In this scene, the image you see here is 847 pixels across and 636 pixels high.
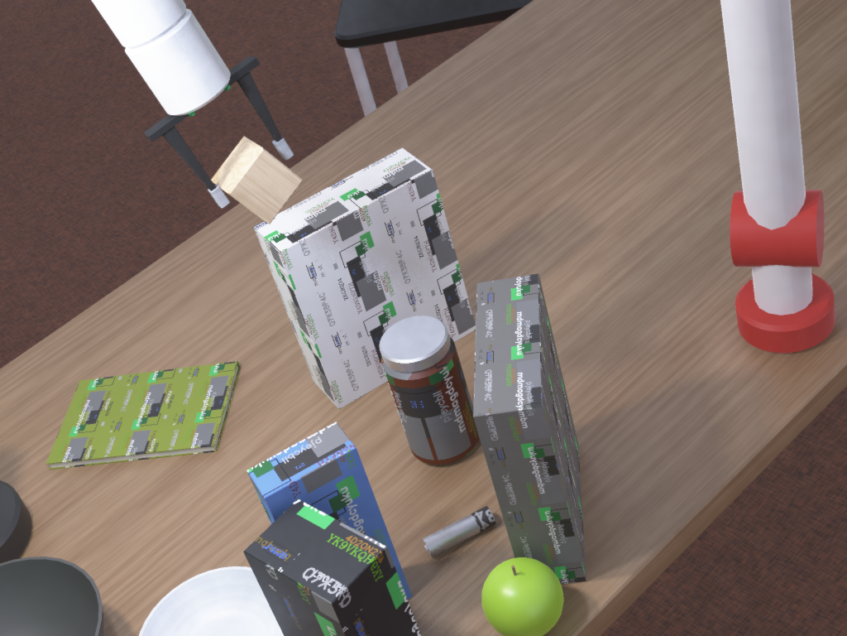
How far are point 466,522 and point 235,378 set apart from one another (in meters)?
0.372

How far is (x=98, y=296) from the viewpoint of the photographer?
3063mm

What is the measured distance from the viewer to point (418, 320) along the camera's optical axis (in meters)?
1.250

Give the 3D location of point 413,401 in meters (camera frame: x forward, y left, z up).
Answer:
(1.238, 0.009, -0.076)

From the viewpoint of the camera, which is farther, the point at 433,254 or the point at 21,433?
the point at 21,433

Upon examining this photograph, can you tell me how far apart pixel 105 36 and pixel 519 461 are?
11.096 feet

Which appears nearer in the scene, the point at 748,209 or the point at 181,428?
the point at 748,209

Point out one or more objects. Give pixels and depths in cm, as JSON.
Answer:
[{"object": "box", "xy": [365, 270], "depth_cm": 132.4}]

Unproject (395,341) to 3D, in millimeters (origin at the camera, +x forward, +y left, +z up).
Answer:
(1234, 25, -21)

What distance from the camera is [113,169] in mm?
3491

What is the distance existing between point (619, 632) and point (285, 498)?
1114mm

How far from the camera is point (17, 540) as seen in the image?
1.326 m

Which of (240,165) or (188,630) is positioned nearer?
(240,165)

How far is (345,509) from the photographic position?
3.582 ft

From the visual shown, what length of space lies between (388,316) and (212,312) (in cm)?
29.2

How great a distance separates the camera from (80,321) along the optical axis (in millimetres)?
1620

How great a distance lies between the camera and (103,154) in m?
3.564

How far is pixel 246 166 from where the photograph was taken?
107.0 centimetres
